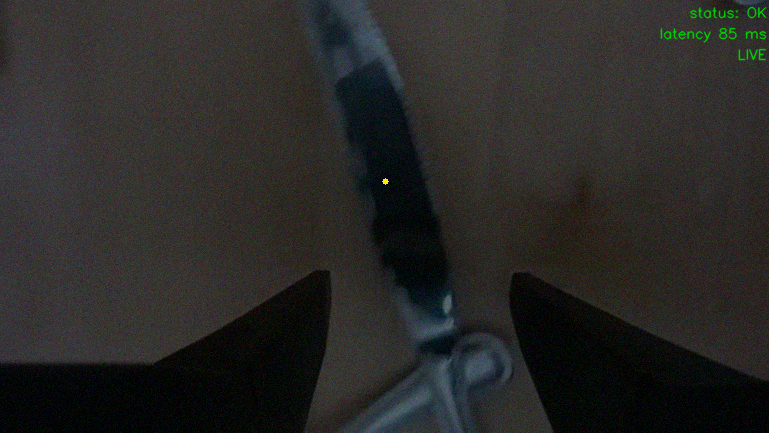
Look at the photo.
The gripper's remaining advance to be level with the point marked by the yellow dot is 7 millimeters.
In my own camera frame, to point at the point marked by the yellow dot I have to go up.
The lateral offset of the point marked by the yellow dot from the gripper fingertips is 10 millimeters left.
